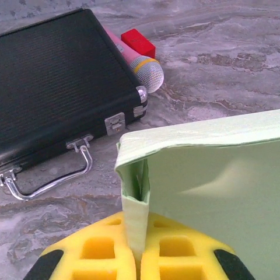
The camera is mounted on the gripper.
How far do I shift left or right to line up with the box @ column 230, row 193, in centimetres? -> Right by 5.2cm.
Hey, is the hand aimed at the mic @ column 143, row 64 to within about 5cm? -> Yes.
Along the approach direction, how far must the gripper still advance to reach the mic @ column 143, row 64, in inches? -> 10.7in.
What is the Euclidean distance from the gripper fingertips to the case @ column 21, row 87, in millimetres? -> 264mm.
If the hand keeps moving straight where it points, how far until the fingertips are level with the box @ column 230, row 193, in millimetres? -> 33mm.
